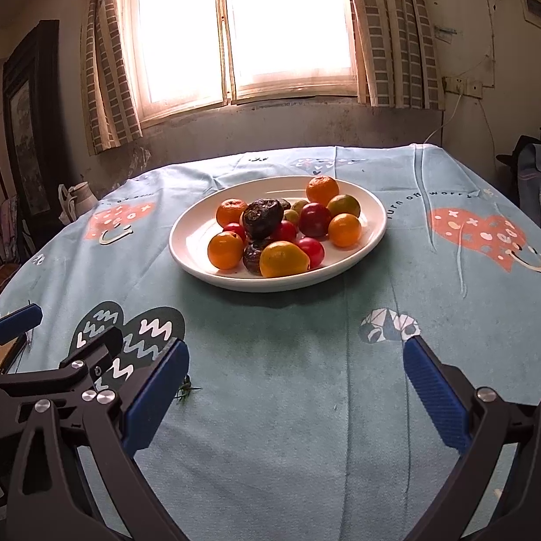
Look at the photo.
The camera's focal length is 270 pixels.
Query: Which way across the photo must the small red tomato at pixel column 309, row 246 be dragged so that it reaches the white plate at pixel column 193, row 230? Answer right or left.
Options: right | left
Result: left
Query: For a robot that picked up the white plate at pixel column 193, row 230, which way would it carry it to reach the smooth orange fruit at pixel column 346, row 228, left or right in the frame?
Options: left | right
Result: right
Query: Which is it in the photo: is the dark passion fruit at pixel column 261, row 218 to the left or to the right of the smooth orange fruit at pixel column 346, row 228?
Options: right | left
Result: left
